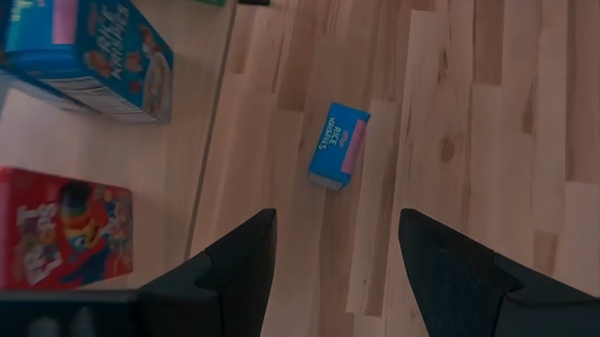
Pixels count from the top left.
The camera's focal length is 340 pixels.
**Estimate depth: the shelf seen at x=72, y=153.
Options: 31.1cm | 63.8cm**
31.1cm

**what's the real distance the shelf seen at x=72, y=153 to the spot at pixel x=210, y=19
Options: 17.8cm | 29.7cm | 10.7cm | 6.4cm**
17.8cm

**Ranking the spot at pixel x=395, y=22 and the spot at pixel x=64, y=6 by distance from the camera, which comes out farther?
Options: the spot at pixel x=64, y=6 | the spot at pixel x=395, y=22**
the spot at pixel x=395, y=22

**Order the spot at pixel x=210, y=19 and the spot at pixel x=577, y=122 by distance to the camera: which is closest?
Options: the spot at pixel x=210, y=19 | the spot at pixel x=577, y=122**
the spot at pixel x=210, y=19

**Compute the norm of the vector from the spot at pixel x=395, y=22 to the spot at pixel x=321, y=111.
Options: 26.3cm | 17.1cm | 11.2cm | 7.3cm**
17.1cm

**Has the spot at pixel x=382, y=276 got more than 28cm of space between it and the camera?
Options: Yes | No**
Yes

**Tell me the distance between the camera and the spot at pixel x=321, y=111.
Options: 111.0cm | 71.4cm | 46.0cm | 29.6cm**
46.0cm

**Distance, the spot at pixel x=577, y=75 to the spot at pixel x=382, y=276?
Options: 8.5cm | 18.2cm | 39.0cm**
39.0cm

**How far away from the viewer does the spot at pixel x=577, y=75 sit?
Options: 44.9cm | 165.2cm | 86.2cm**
44.9cm

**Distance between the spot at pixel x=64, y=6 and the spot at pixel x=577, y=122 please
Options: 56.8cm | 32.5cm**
56.8cm

